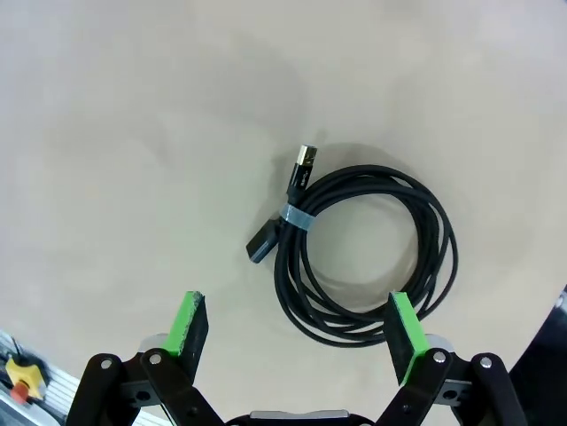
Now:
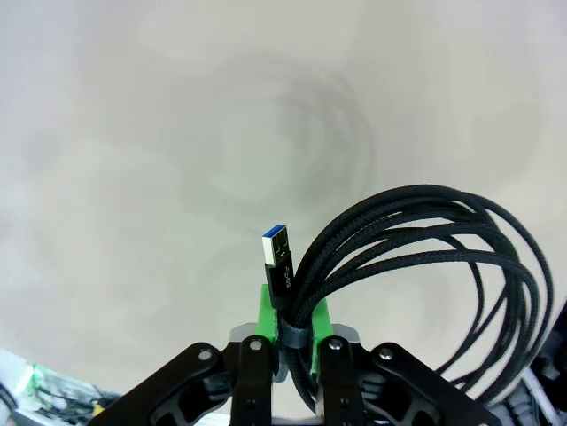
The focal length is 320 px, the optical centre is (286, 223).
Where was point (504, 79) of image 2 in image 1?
[484, 132]
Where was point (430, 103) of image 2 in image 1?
[397, 135]
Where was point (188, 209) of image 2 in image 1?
[128, 175]
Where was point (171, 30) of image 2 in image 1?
out of view
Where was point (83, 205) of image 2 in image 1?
[39, 143]
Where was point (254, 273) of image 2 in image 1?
[174, 261]
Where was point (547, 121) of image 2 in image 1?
[522, 188]
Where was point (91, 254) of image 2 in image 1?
[31, 194]
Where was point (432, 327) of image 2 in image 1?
[348, 373]
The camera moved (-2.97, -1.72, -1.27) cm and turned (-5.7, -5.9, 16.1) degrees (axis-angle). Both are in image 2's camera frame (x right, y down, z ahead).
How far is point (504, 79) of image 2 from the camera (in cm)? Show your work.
In image 1: (484, 132)
Lens distortion: too large to triangulate
Depth by eye ~ 19.9 cm
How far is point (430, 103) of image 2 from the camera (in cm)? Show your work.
In image 1: (397, 135)
Lens distortion: too large to triangulate
Depth by eye ~ 21.3 cm
